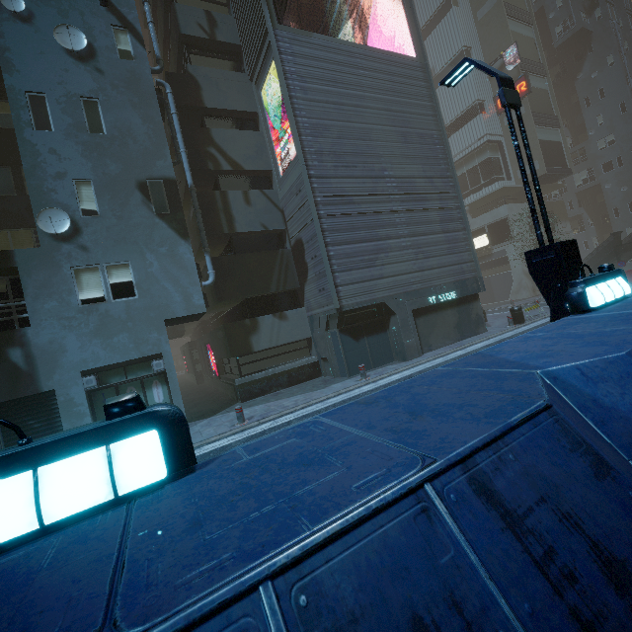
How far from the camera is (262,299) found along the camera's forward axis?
598 inches

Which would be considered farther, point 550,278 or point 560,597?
point 550,278

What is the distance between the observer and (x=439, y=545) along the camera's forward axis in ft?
3.56

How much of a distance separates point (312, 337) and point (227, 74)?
13.4 meters

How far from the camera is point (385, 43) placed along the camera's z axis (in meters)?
19.3

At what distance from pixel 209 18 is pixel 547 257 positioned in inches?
746

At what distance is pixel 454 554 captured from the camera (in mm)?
1074

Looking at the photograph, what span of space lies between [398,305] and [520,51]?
38.4 meters

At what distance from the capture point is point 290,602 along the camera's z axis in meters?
0.90

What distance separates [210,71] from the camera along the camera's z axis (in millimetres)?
14945

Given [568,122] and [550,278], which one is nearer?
[550,278]

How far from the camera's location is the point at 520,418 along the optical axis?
1.54m

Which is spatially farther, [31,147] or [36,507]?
[31,147]

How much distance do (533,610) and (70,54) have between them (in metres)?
17.1

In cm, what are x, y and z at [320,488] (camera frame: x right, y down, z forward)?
(2, 71, 131)

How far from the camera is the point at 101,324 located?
10.5m

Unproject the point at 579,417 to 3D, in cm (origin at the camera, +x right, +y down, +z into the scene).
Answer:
(155, 59, 186)

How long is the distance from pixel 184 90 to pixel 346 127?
24.6 ft

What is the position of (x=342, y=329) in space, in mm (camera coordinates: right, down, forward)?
(1142, 582, 13789)

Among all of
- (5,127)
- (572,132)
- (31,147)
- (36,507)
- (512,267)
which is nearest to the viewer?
(36,507)

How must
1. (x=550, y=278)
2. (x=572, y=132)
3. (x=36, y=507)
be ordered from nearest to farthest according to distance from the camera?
(x=36, y=507), (x=550, y=278), (x=572, y=132)

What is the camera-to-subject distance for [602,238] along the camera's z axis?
4625 cm

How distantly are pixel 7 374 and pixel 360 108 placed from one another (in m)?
17.0
